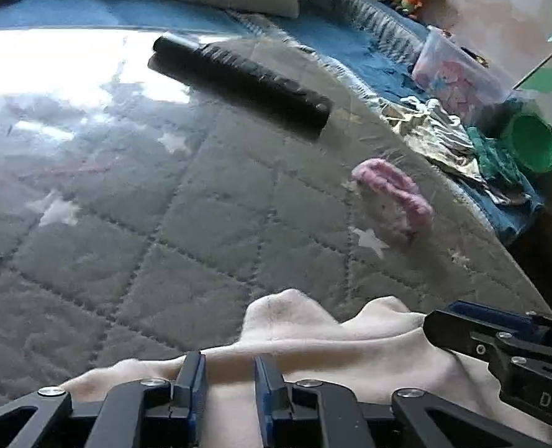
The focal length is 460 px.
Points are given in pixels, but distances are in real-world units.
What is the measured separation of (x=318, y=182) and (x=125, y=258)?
6.55 inches

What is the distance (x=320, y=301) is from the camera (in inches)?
9.85

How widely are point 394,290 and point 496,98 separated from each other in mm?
1503

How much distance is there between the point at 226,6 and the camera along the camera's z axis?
5.317 ft

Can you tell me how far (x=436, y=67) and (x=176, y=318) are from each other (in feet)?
5.597

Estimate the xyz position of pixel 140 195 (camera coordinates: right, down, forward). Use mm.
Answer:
(-75, -16, 251)

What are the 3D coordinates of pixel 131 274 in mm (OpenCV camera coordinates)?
(-68, 24, 211)

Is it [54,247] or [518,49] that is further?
[518,49]

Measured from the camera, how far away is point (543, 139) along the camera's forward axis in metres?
1.531

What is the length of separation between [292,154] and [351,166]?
0.182 ft

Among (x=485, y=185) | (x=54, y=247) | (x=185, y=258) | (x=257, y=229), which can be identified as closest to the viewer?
(x=54, y=247)

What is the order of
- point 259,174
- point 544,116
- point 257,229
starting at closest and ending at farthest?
point 257,229, point 259,174, point 544,116

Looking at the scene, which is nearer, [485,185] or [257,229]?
[257,229]

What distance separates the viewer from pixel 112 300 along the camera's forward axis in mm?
196

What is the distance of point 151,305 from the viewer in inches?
8.02

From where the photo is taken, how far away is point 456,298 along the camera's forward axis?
308 millimetres

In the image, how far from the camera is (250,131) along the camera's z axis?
349 millimetres

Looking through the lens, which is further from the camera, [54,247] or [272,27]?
[272,27]

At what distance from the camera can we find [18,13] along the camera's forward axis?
1027 millimetres

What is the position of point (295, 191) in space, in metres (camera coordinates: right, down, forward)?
(0.013, -0.022, 0.314)

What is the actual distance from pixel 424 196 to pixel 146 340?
287mm

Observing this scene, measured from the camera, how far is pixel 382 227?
32.9 cm

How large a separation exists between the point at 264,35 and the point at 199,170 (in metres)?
1.392
